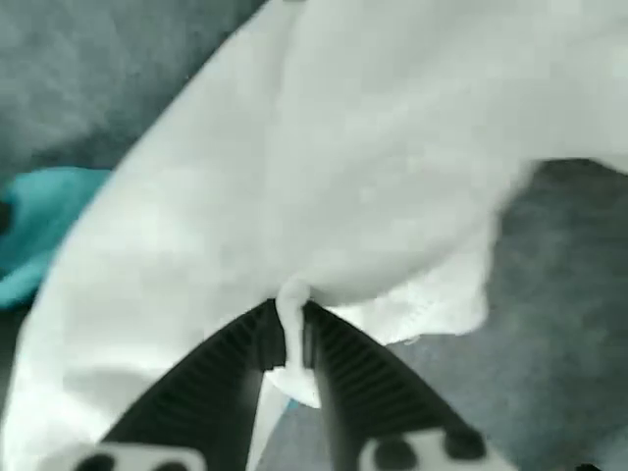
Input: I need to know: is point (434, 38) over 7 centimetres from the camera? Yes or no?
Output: yes
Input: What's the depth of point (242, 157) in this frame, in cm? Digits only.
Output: 14.1
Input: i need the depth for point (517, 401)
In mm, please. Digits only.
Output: 205
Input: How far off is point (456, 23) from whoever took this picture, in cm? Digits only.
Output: 12.9
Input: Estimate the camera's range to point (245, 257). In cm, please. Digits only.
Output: 15.0
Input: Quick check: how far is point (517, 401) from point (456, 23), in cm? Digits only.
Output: 16.6
